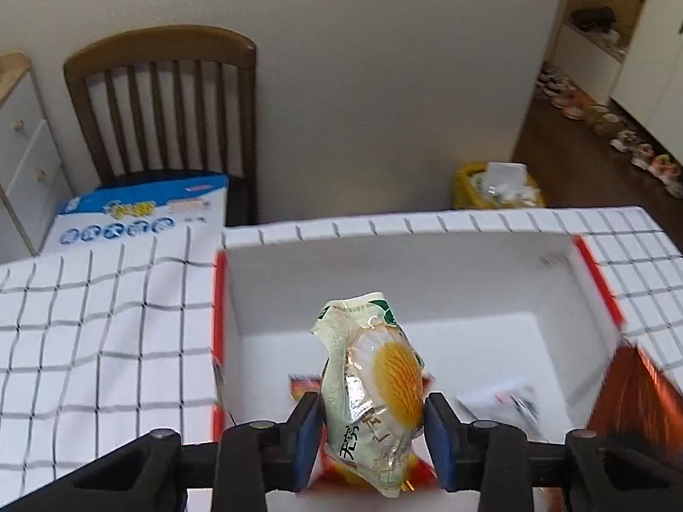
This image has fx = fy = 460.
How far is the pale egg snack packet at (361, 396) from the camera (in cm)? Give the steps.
Actual span ≈ 3.1 cm
Opposite edges: (323, 401), (422, 390)
Span in the image = √((422 − 323)² + (401 − 390)²) = 100 px
Distance = focal length × actual span / span in the image = 460 × 3.1 / 100 = 14.3 cm
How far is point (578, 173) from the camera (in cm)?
190.0
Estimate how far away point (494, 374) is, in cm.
36.8
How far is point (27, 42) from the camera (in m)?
0.636
